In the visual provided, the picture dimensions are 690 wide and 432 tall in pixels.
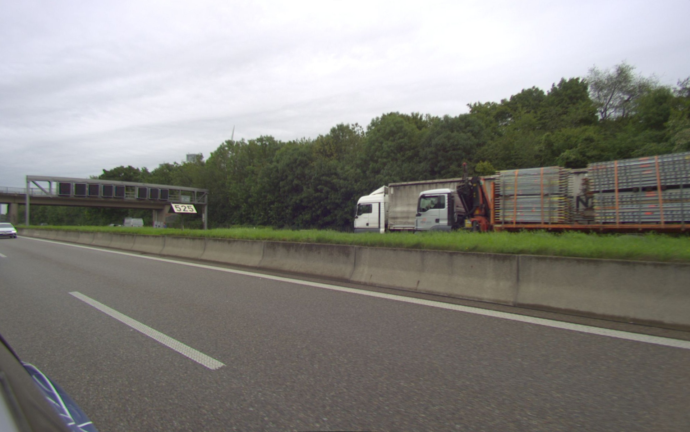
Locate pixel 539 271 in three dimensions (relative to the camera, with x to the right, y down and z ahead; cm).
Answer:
(318, 88, 570)

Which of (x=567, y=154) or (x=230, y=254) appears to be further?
(x=567, y=154)

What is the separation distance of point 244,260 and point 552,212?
37.3 ft

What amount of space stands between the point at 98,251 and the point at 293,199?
3507 cm

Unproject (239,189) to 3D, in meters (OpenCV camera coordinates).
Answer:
(-18.96, -4.60, 67.66)

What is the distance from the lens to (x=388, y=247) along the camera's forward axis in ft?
25.8

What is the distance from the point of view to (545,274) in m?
5.62

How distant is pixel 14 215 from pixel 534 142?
81051mm

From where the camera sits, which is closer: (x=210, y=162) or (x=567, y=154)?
(x=567, y=154)

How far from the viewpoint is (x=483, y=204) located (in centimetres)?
1470

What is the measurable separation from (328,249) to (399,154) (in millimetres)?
39937

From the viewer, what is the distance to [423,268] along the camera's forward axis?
7.05 metres

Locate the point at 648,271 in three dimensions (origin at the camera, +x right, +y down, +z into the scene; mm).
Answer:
(4172, 743, 4849)

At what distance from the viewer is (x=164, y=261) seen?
1317cm

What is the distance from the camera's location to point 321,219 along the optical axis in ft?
174

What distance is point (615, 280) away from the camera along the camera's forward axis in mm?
5057

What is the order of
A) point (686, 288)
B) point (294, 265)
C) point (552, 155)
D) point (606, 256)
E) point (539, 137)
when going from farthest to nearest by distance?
point (539, 137) → point (552, 155) → point (294, 265) → point (606, 256) → point (686, 288)

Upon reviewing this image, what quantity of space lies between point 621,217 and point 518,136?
2626cm

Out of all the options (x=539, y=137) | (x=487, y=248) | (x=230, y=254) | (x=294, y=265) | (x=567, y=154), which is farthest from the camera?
(x=539, y=137)

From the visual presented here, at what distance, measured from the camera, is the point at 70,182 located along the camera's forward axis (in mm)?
54342

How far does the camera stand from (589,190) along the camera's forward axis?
12.1 metres

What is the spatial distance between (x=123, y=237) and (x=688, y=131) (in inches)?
1456

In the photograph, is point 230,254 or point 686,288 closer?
point 686,288
